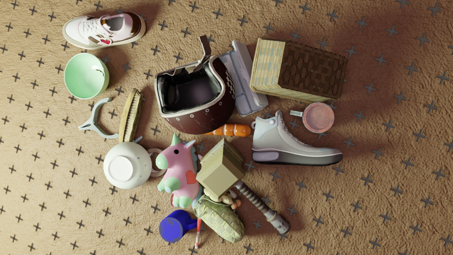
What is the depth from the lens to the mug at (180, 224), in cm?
102.9
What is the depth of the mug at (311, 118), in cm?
91.2
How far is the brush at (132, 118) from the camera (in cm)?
106.6
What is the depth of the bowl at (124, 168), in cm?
102.5
